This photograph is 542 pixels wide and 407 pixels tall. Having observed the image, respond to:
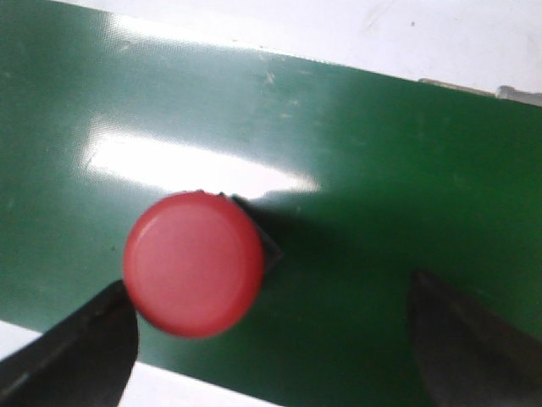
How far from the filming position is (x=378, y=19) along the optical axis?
0.818 ft

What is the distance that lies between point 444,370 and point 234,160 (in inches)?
4.51

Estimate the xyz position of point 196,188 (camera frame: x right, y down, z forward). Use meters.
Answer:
(-0.033, -0.003, 0.181)

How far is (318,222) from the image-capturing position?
0.176 m

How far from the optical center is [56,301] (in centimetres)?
18.4

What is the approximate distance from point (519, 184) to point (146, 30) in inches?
6.75

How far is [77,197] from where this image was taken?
185mm

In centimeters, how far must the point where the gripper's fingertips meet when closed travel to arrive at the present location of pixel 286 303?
5.9

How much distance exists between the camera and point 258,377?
6.86 inches

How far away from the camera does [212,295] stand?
9.6 cm

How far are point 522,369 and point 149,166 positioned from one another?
15.5 cm

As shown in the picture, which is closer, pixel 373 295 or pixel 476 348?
pixel 476 348

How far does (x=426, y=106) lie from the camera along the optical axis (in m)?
0.174

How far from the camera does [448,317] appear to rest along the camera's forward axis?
94 millimetres

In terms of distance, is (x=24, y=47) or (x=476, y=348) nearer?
(x=476, y=348)

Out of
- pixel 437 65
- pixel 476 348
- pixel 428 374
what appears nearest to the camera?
pixel 476 348

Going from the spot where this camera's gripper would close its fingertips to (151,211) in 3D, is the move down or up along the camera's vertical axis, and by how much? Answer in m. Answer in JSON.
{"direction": "up", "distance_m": 0.028}

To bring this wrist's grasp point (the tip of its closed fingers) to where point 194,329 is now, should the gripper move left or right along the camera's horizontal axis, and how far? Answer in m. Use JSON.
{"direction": "left", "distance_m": 0.019}

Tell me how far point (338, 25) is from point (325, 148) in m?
0.112

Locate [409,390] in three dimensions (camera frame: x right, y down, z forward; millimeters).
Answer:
(55, 79, 168)

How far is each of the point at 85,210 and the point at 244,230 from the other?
115 mm

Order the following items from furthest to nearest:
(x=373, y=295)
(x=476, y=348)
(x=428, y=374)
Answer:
(x=373, y=295), (x=428, y=374), (x=476, y=348)

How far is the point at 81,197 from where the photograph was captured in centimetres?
18.5

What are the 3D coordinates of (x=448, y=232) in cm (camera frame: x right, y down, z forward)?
(7.1, 1.6, 17.0)

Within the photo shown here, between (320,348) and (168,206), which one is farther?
(320,348)

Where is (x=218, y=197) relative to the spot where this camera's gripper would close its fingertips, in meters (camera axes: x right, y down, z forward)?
(-0.014, -0.031, -0.015)

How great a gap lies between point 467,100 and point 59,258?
187 mm
